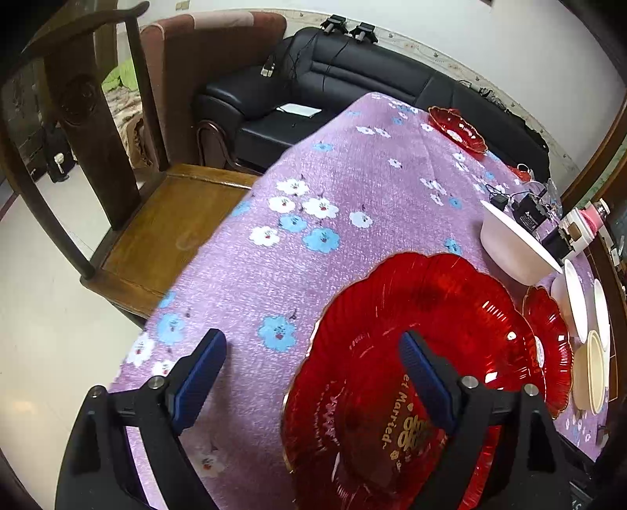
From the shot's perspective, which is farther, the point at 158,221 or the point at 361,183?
the point at 158,221

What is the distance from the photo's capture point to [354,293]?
0.120m

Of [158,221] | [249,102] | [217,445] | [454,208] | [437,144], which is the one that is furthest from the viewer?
[249,102]

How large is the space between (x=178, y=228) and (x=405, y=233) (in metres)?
0.471

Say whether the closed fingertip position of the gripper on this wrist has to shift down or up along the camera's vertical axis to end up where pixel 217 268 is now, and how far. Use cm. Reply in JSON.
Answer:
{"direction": "up", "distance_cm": 3.2}

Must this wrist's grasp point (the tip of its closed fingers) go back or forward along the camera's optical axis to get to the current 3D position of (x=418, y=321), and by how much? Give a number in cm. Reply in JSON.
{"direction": "forward", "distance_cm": 2.2}

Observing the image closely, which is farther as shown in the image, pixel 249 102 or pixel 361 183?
pixel 249 102

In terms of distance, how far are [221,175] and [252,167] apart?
50.9 centimetres

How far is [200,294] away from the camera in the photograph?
0.139 m

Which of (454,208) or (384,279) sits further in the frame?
(454,208)

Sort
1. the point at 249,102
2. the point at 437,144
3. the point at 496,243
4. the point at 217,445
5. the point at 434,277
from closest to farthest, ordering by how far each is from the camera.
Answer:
the point at 217,445 → the point at 434,277 → the point at 496,243 → the point at 437,144 → the point at 249,102

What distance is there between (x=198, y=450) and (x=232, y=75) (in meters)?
1.383

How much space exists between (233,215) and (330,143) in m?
0.150

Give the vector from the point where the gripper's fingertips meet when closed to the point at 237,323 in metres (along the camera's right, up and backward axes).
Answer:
(-0.044, 0.000, -0.002)

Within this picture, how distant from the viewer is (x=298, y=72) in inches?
41.14

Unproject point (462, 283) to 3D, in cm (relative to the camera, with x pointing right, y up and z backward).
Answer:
(10.8, -1.4, -14.9)

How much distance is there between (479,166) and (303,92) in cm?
112.2

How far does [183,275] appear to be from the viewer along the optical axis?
0.481 feet

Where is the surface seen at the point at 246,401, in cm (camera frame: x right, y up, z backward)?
(-3.5, -7.3, -11.1)

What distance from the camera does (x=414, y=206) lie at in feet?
0.763

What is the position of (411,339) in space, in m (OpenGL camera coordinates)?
(0.045, -0.034, -0.100)

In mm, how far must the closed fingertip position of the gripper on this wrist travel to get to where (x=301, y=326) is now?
13

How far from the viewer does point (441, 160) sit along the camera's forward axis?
0.332 meters

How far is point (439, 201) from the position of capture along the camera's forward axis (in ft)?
0.845

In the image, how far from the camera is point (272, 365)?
0.125m

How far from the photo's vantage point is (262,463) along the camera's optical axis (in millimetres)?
95

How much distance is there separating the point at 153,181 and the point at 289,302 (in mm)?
627
